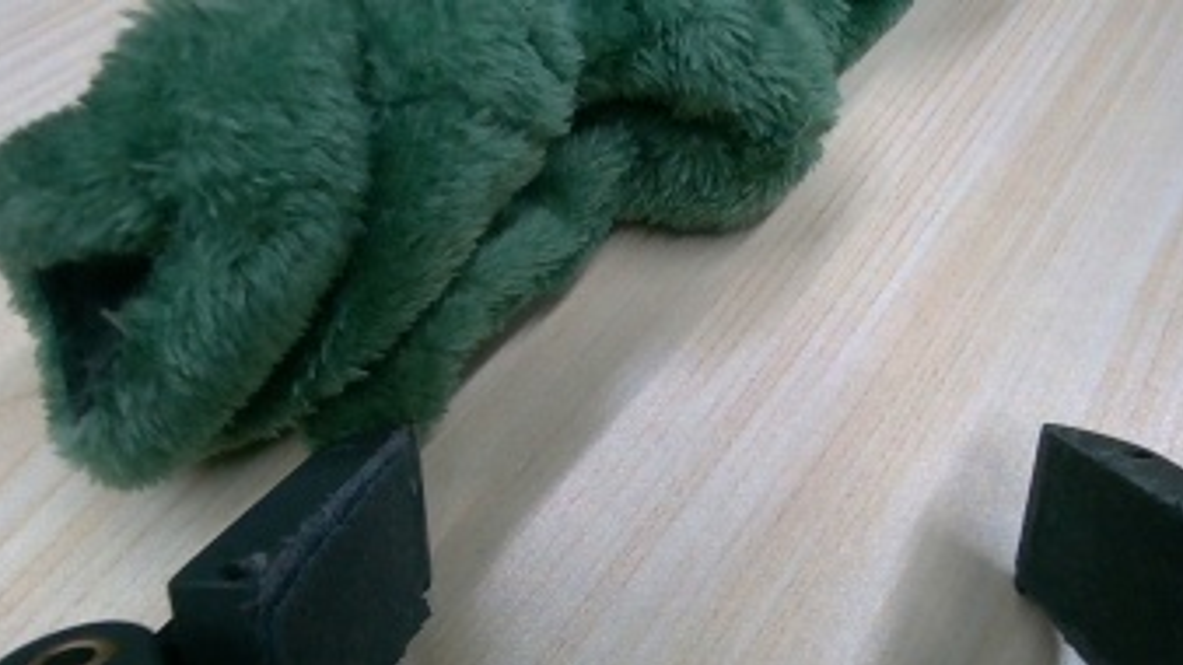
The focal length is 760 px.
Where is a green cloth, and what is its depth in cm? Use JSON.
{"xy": [334, 173], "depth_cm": 7.8}
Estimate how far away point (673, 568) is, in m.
0.104
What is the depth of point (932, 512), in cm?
10.8
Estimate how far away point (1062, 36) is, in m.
0.157
